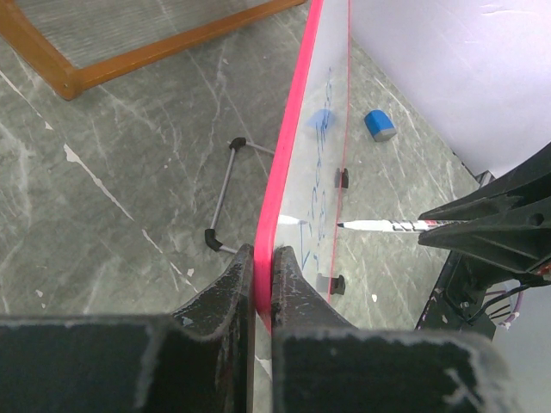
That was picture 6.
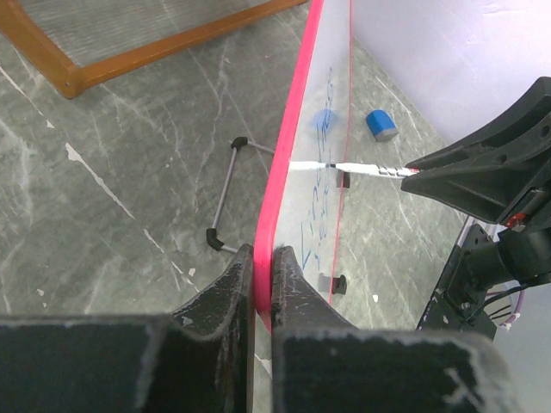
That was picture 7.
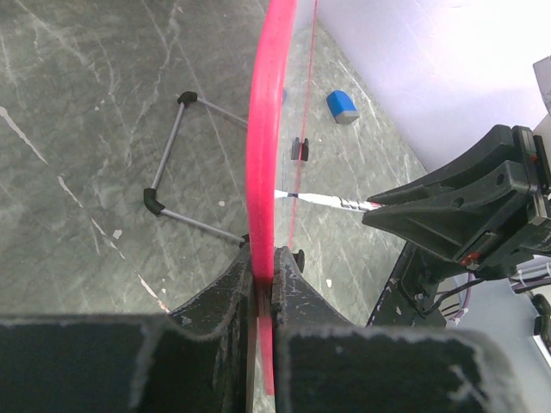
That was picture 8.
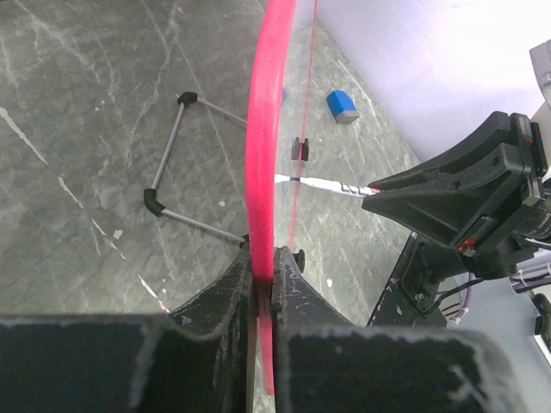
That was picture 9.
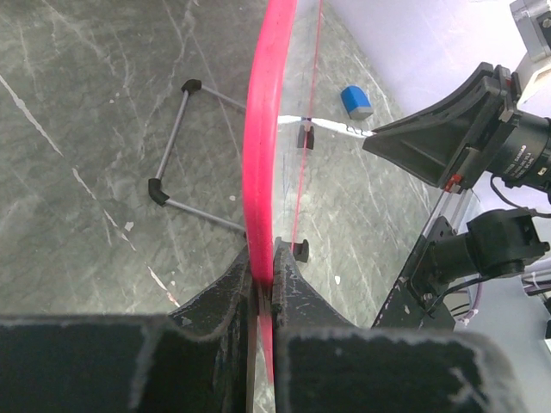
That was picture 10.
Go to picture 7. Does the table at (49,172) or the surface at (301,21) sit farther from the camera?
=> surface at (301,21)
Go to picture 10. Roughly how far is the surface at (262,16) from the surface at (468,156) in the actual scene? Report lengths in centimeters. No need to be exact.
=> 38
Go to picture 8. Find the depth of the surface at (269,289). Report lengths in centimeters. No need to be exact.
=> 10
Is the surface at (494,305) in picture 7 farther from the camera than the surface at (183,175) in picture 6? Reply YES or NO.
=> YES
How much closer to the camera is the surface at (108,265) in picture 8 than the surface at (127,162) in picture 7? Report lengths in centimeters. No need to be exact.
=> 10
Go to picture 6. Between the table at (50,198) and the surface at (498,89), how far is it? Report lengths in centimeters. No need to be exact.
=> 76
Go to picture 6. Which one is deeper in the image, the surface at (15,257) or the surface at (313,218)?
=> surface at (15,257)
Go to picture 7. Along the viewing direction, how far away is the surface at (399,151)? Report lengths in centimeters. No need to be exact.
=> 65
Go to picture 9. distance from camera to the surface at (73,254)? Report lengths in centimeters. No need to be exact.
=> 28
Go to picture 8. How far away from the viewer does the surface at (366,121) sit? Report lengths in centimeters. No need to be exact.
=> 67
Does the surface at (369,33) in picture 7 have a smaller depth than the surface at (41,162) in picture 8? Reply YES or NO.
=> NO
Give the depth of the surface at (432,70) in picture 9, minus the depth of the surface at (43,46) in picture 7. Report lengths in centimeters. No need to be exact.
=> 34
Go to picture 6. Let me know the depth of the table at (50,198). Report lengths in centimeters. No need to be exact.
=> 34
